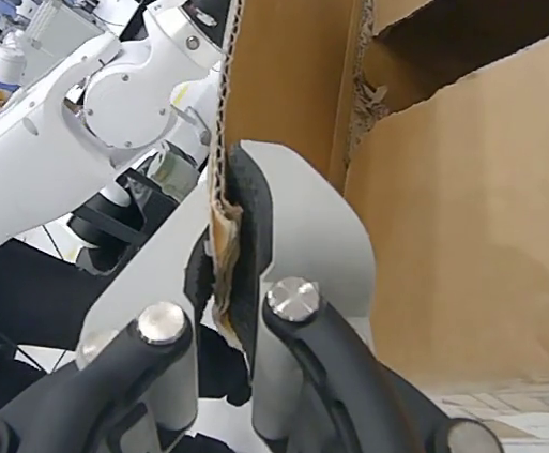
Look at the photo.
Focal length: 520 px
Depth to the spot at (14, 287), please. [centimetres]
81.6 cm

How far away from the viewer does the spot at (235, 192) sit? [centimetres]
11.7 cm

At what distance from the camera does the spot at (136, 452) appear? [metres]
0.083 m

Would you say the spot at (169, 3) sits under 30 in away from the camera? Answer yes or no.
yes

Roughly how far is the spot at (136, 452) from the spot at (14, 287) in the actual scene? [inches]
32.9 in

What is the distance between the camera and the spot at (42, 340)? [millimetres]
848 mm

